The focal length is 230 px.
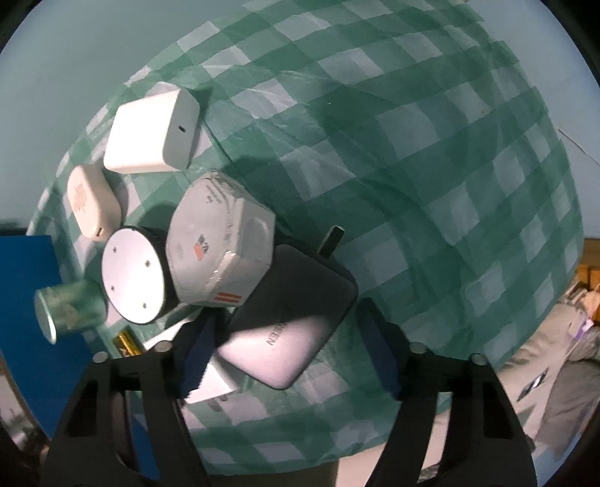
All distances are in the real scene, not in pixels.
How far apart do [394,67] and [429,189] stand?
0.09 meters

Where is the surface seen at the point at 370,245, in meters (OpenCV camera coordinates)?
(0.042, 0.001, 0.118)

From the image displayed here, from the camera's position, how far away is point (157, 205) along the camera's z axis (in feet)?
0.43

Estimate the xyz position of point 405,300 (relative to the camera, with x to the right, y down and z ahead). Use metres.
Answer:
(0.065, 0.033, 0.116)

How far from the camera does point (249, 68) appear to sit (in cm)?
12.0

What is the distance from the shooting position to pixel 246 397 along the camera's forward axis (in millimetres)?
131

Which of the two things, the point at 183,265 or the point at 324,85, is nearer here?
the point at 183,265

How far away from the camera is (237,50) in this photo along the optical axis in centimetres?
12.0

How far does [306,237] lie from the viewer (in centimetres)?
12.1

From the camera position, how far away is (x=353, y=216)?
118 mm

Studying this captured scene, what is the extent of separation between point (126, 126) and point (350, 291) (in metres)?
0.16

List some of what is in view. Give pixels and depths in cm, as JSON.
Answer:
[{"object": "grey power bank", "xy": [289, 333], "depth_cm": 9.8}]

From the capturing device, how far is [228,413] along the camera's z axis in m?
0.13

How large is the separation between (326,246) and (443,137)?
0.10m

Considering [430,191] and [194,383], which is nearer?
[194,383]

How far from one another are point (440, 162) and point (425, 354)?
10.5 cm

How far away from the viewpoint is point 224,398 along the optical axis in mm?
133

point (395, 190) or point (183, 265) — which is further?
point (395, 190)
